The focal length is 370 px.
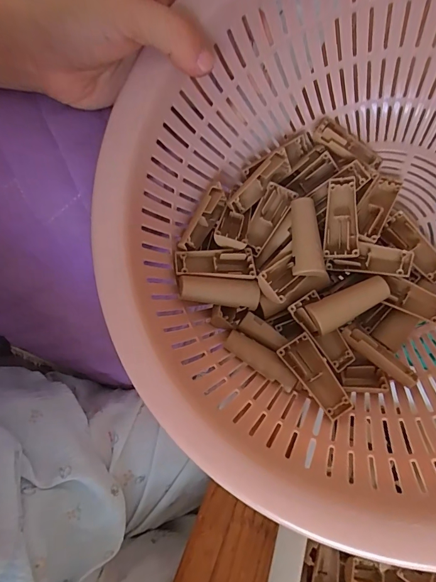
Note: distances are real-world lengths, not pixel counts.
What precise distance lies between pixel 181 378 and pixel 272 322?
78 mm

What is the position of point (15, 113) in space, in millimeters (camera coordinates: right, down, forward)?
(-124, -109, 227)

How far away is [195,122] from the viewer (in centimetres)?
22.3

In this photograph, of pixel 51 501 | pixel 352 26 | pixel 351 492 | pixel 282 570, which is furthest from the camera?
pixel 51 501

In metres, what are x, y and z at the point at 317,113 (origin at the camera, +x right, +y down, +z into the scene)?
(0.067, -0.119, 0.250)

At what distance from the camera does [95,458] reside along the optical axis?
14.52 inches

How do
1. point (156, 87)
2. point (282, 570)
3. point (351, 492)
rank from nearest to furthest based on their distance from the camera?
point (351, 492) < point (156, 87) < point (282, 570)

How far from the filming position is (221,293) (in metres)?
0.23

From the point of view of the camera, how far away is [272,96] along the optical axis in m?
0.24

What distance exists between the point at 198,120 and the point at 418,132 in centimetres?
14.4

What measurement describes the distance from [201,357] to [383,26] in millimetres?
214

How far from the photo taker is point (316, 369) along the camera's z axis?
223 millimetres

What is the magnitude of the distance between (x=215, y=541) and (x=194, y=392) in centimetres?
23.1

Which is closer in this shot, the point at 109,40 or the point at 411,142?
the point at 109,40

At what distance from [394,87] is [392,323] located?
0.490 ft

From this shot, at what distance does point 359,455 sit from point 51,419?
0.30m

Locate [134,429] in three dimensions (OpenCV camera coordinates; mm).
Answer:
(-86, 144, 385)

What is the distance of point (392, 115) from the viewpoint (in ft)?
0.80

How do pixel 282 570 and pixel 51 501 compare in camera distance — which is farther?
pixel 51 501

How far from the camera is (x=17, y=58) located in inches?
7.49

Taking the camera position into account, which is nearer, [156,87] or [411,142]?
[156,87]

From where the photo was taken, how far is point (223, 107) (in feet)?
0.76

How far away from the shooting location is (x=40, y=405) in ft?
1.24
